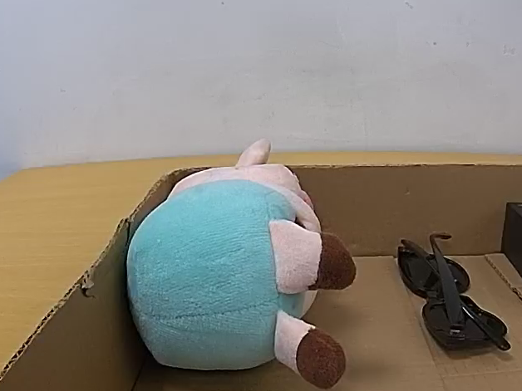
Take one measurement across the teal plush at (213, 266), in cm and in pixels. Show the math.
Actual size ~ 9.4 cm
Edges: (201, 184), (229, 369)
Size in the image = sqrt((229 - 201)**2 + (369 - 184)**2) = 187 px
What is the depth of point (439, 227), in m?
0.414
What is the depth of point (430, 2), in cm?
73.9
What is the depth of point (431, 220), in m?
0.412
